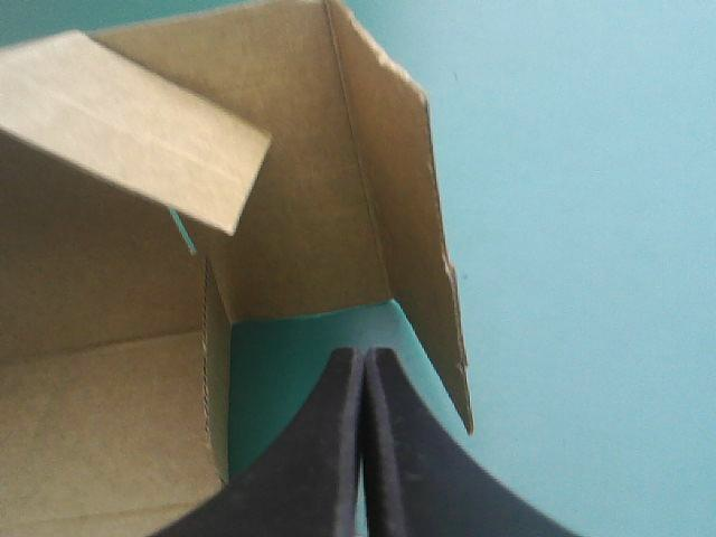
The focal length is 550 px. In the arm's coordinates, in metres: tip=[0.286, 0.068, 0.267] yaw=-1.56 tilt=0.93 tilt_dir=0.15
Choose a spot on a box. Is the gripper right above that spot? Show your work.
Box: at (264, 112)
Going straight down, the gripper lands at: (421, 502)
Gap right in the image ≈ -0.056 m
Gap up in the image ≈ 0.149 m
Image right, in the arm's axes = (cos(yaw), sin(yaw)) = (cos(-1.56), sin(-1.56)) = (0.011, -1.000)
Image up, in the arm's axes = (-sin(yaw), cos(yaw)) = (1.000, 0.011)
Move = gap right × image right + gap up × image up = -0.056 × (0.011, -1.000) + 0.149 × (1.000, 0.011) = (0.148, 0.058) m
Goal = tip + move = (0.286, 0.068) + (0.148, 0.058) = (0.434, 0.126) m
Length of the move = √(0.148² + 0.058²) = 0.159 m
Lined up (within 0.02 m)? 0.159 ≥ 0.02, so no
